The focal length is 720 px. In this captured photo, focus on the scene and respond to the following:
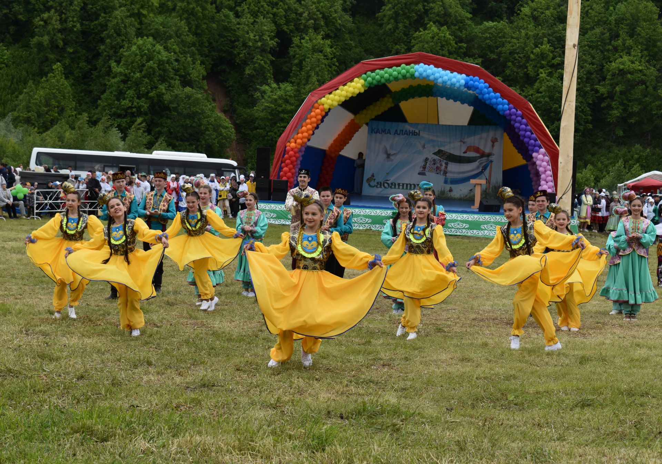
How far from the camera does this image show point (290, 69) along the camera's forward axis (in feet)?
196

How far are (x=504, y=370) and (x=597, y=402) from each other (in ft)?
3.69

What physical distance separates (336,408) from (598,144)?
5163 cm

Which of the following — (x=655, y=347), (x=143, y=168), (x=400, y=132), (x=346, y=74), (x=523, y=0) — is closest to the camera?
(x=655, y=347)

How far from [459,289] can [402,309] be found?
2.60m

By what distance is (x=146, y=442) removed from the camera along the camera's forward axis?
4504mm

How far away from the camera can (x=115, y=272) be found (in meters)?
7.56

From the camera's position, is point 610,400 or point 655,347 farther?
point 655,347

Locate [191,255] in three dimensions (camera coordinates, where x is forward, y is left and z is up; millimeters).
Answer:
(9398, 1825, -305)

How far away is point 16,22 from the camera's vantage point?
2115 inches

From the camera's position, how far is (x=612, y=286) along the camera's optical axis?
10172mm

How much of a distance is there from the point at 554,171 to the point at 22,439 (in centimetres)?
1752

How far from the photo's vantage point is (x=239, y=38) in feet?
188

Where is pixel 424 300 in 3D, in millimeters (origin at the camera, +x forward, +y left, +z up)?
(8227, -1079, -786)

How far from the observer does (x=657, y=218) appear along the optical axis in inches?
855

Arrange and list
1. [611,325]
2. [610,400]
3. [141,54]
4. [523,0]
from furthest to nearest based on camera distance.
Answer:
[523,0], [141,54], [611,325], [610,400]

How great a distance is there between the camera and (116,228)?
8008 millimetres

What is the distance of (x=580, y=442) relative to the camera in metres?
4.76

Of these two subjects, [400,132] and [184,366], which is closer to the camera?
[184,366]

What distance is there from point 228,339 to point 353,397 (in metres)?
2.49

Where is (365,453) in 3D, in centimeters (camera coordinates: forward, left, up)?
(444, -22, -137)

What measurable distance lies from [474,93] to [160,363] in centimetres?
1647
